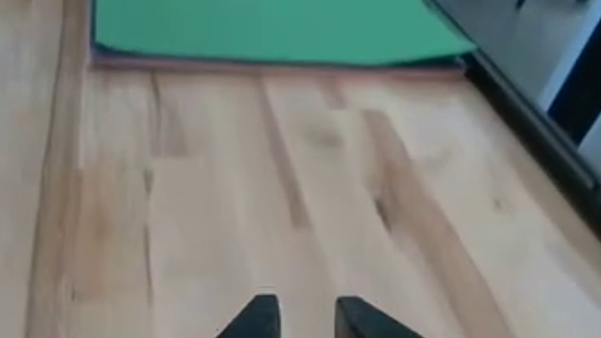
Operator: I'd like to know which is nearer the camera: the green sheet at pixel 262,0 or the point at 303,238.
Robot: Depth-wise, of the green sheet at pixel 262,0 and the point at 303,238, the nearer is the point at 303,238.
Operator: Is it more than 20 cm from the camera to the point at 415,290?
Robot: Yes
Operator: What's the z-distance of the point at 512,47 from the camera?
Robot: From the viewpoint of this photo, the point at 512,47 is 261.4 cm away.
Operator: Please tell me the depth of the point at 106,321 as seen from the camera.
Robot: The point at 106,321 lies at roughly 25.8 cm from the camera.
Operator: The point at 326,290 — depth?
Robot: The camera depth at the point at 326,290 is 29.8 cm.
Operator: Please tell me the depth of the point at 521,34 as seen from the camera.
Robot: The distance between the camera and the point at 521,34 comes out to 273.7 cm.
